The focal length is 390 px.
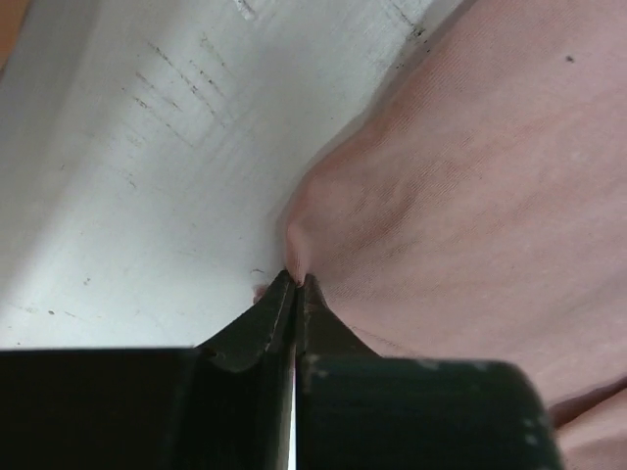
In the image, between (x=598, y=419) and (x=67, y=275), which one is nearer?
(x=67, y=275)

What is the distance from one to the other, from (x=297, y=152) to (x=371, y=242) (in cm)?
4.2

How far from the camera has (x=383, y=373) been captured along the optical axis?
0.032m

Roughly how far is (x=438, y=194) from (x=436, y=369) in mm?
102

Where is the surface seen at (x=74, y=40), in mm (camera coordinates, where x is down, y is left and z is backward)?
(-55, 65, -105)

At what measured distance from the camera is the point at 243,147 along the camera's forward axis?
0.121 metres

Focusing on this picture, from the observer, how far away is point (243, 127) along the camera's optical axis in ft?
0.385

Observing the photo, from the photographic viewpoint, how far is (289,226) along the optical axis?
0.446ft

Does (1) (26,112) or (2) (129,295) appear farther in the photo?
(2) (129,295)

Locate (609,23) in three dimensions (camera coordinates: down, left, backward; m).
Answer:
(-0.053, -0.074, -0.095)

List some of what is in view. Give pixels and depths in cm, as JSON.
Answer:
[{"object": "white table", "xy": [148, 196], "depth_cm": 13.4}, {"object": "dusty-pink t-shirt", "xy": [470, 196], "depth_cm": 12.6}]

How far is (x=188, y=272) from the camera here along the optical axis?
6.05 inches

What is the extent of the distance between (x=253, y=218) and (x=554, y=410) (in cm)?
18.1

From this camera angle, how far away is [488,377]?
32 mm

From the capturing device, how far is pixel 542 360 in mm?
171

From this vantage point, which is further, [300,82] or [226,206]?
[226,206]

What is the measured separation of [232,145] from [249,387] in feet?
0.295

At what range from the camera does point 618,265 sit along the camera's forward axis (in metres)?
0.138
